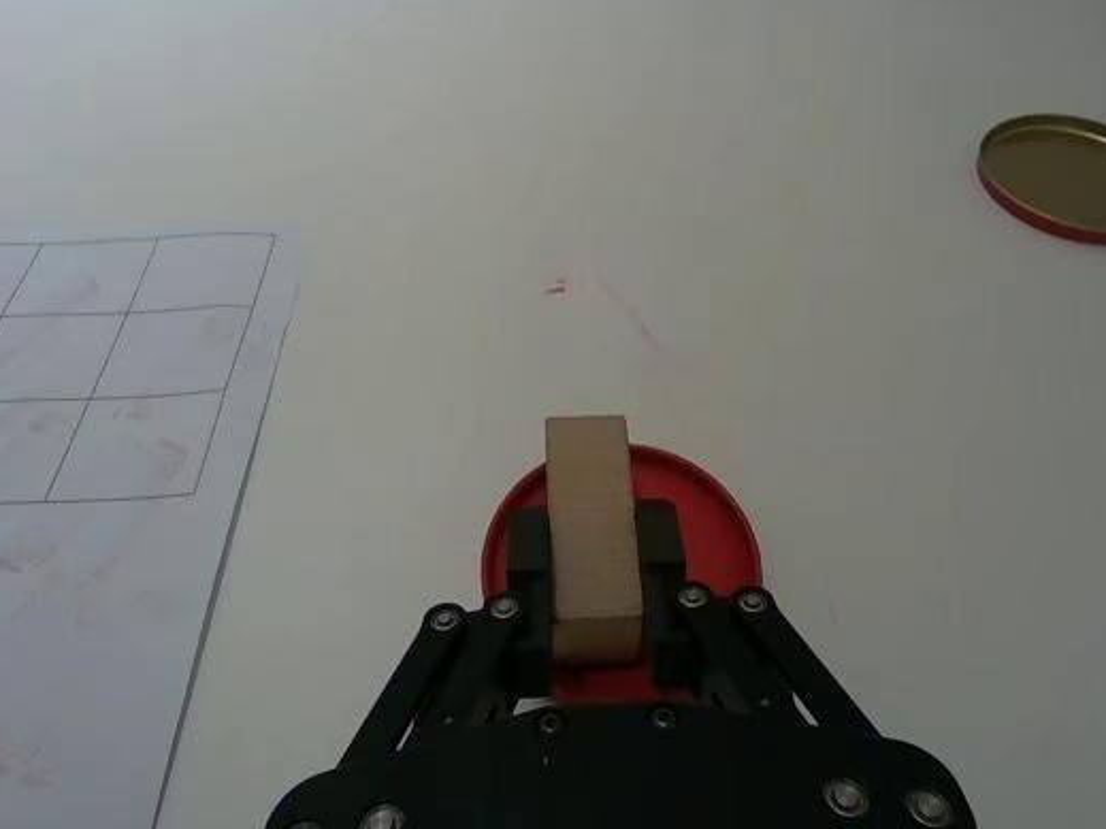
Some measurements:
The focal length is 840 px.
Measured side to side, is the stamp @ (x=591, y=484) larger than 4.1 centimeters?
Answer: Nope.
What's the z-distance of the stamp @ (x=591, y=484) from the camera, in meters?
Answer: Depth: 0.171 meters.
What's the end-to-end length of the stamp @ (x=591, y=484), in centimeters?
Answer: Around 4.9 centimeters long.
